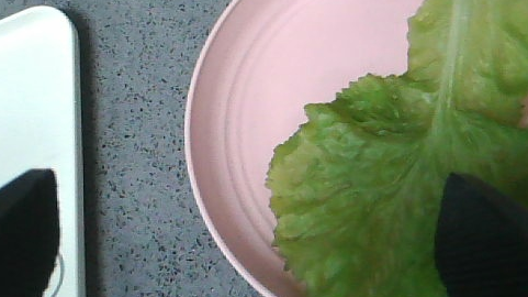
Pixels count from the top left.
Would you say the pink plate is less than 5.7 inches from the gripper's fingertips? Answer yes or no.
=> no
